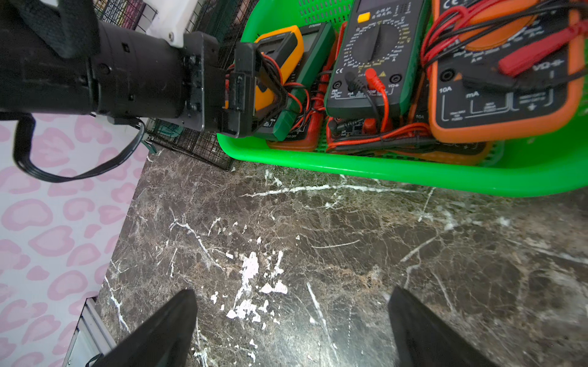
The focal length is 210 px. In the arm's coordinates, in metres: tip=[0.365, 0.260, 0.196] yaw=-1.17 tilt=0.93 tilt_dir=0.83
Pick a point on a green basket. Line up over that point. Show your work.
Green basket: at (525, 170)
Where the gripper would land: (368, 280)
Error right in the image ≈ 0.122 m
Error up in the image ≈ 0.069 m
Image right, in the arm's axes = (cos(yaw), sin(yaw)) = (cos(-1.17), sin(-1.17)) = (0.390, -0.921)
Image up, in the arm's axes = (-sin(yaw), cos(yaw)) = (0.921, 0.390)
Move = error right × image right + error up × image up = 0.122 × (0.390, -0.921) + 0.069 × (0.921, 0.390) = (0.111, -0.085) m
Target = tip + move = (0.365, 0.260) + (0.111, -0.085) = (0.476, 0.175) m
Distance to move = √(0.111² + (-0.085)²) = 0.140 m
Lined up before the move (within 0.02 m)? 0.140 ≥ 0.02, so no
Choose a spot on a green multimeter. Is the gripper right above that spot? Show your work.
Green multimeter: at (317, 33)
Where the gripper would land: (368, 280)
Error right in the image ≈ -0.016 m
Error up in the image ≈ 0.295 m
Image right, in the arm's axes = (cos(yaw), sin(yaw)) = (cos(-1.17), sin(-1.17)) = (0.390, -0.921)
Image up, in the arm's axes = (-sin(yaw), cos(yaw)) = (0.921, 0.390)
Move = error right × image right + error up × image up = -0.016 × (0.390, -0.921) + 0.295 × (0.921, 0.390) = (0.265, 0.130) m
Target = tip + move = (0.365, 0.260) + (0.265, 0.130) = (0.630, 0.390) m
Distance to move = √(0.265² + 0.130²) = 0.295 m
Lined up (within 0.02 m)? 0.295 ≥ 0.02, so no
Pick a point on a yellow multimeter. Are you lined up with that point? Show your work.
Yellow multimeter: at (280, 43)
Where the gripper would land: (368, 280)
Error right in the image ≈ -0.048 m
Error up in the image ≈ 0.250 m
Image right, in the arm's axes = (cos(yaw), sin(yaw)) = (cos(-1.17), sin(-1.17)) = (0.390, -0.921)
Image up, in the arm's axes = (-sin(yaw), cos(yaw)) = (0.921, 0.390)
Move = error right × image right + error up × image up = -0.048 × (0.390, -0.921) + 0.250 × (0.921, 0.390) = (0.212, 0.142) m
Target = tip + move = (0.365, 0.260) + (0.212, 0.142) = (0.577, 0.402) m
Distance to move = √(0.212² + 0.142²) = 0.255 m
Lined up (within 0.02 m)? 0.255 ≥ 0.02, so no
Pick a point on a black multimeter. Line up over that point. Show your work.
Black multimeter: at (384, 32)
Where the gripper would land: (368, 280)
Error right in the image ≈ 0.061 m
Error up in the image ≈ 0.219 m
Image right, in the arm's axes = (cos(yaw), sin(yaw)) = (cos(-1.17), sin(-1.17)) = (0.390, -0.921)
Image up, in the arm's axes = (-sin(yaw), cos(yaw)) = (0.921, 0.390)
Move = error right × image right + error up × image up = 0.061 × (0.390, -0.921) + 0.219 × (0.921, 0.390) = (0.225, 0.029) m
Target = tip + move = (0.365, 0.260) + (0.225, 0.029) = (0.590, 0.289) m
Distance to move = √(0.225² + 0.029²) = 0.227 m
Lined up before the move (within 0.02 m)? 0.227 ≥ 0.02, so no
